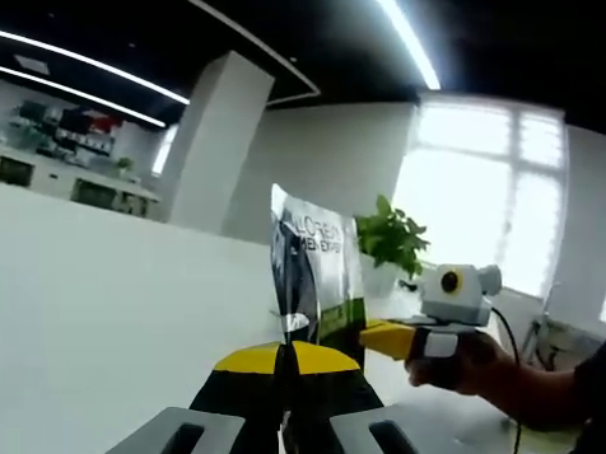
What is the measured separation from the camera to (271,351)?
0.098 meters

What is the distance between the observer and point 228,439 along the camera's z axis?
4.6 cm

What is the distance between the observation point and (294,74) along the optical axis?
2866mm

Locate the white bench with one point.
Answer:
(54,319)

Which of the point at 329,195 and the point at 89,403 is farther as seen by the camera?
the point at 329,195

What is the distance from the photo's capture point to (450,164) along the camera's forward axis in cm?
230.4

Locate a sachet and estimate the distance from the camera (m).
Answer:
[311, 281], 0.147 m

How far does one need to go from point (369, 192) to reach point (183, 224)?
198.7cm

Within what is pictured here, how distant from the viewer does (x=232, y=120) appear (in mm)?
2728

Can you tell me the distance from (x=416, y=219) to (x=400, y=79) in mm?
1597

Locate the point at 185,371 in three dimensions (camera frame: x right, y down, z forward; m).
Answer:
(-0.112, 0.143, 0.217)

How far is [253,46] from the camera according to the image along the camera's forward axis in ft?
8.473

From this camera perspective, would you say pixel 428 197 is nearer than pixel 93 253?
No

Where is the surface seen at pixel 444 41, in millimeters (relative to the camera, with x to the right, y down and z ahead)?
(1339, -1660, 1764)

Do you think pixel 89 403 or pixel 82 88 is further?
pixel 82 88

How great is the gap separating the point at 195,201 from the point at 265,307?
2.450 m

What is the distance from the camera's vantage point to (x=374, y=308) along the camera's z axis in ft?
2.415

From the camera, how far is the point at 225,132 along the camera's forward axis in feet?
8.923

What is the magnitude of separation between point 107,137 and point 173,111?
57.93 inches
